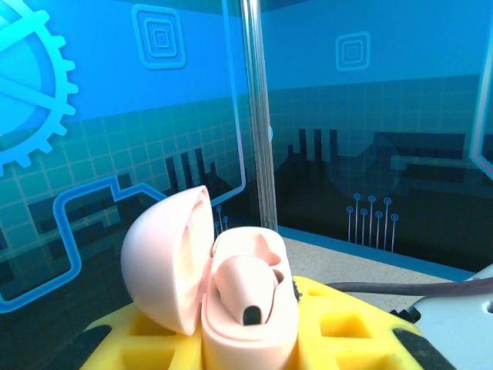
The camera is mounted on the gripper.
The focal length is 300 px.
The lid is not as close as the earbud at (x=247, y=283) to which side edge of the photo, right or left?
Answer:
Right.
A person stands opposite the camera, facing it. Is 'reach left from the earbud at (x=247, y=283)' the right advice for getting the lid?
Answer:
No.
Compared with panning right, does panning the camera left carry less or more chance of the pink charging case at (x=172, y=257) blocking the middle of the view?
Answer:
More.
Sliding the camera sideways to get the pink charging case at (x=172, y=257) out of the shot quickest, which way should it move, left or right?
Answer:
Right.
